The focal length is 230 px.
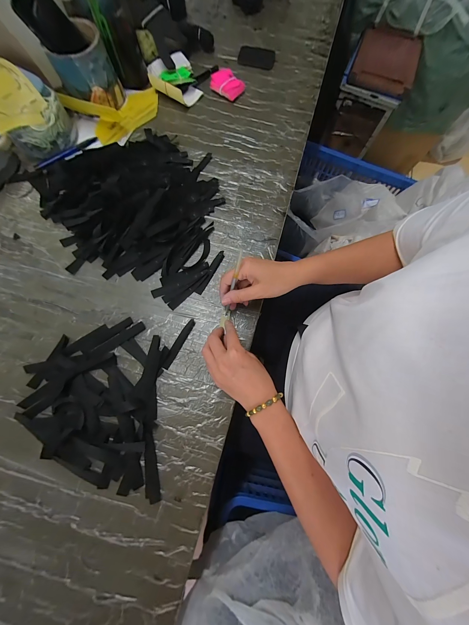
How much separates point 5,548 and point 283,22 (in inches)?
46.67

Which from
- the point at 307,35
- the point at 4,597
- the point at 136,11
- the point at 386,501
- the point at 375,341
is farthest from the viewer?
the point at 307,35

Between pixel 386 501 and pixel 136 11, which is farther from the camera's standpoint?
pixel 136 11

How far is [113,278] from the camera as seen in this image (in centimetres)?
41.2

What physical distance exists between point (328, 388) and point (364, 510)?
105mm

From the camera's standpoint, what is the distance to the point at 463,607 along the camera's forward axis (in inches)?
4.71

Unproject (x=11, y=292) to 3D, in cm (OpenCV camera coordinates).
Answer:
(-38.9, -3.6, 40.0)

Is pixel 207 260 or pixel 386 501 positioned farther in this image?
pixel 207 260

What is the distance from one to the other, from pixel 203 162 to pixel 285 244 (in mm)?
282

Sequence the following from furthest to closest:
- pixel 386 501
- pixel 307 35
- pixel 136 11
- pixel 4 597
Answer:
pixel 307 35 > pixel 136 11 > pixel 4 597 > pixel 386 501

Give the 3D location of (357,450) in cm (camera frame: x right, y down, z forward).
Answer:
(9.7, 10.9, 18.0)

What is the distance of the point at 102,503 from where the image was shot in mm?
320

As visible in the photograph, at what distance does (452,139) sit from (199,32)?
5.687 feet

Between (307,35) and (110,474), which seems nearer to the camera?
(110,474)

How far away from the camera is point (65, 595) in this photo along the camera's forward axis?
295 millimetres

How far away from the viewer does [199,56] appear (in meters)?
0.541

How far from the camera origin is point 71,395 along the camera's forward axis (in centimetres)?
35.1

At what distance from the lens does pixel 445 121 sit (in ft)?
3.799

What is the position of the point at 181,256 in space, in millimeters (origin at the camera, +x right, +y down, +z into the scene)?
(-97, -103, 419)

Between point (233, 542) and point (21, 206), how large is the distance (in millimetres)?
756

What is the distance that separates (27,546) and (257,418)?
0.351 metres

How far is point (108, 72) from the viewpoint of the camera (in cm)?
45.0

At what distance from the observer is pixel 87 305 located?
0.397 metres
